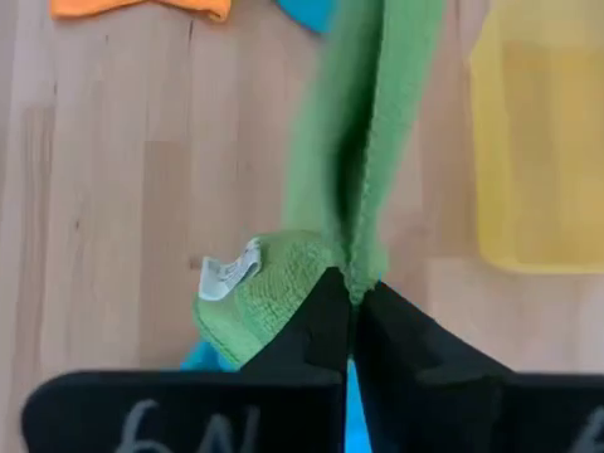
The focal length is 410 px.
Operator: which one is more distant the surface at 448,317 or the surface at 49,414
Robot: the surface at 448,317
Operator: In this picture, how far from the camera is the surface at 478,337 in inches?
Robot: about 15.6 inches
Operator: what depth is the surface at 155,420 at
Answer in inches.
Robot: about 1.4 inches
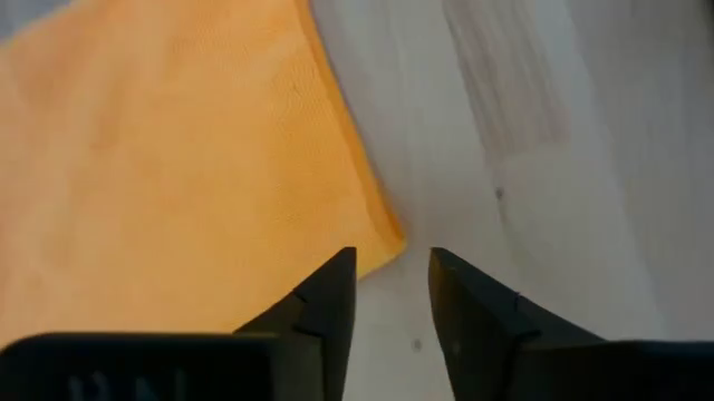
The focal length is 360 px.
Operator: In this picture, how far from the camera is the surface at 200,206 in inches?
Robot: about 7.2 inches
Operator: what depth is the surface at 202,181 at
Answer in inches.
Robot: about 7.2 inches
